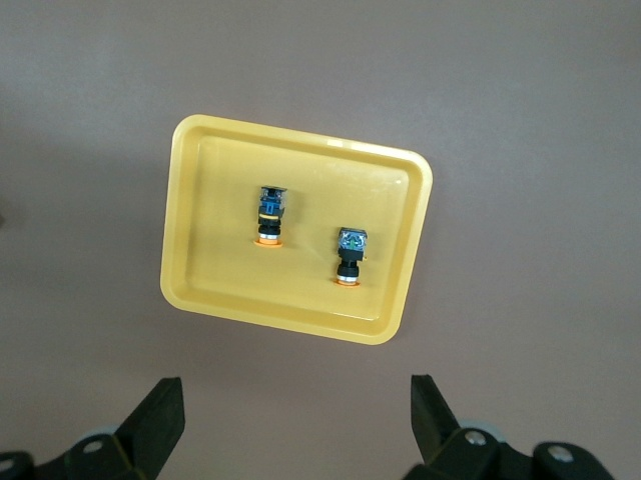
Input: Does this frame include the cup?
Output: No
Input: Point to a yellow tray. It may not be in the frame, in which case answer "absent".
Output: (289, 322)
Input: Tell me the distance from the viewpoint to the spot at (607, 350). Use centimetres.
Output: 53.7
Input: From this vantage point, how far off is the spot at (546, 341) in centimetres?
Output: 54.1
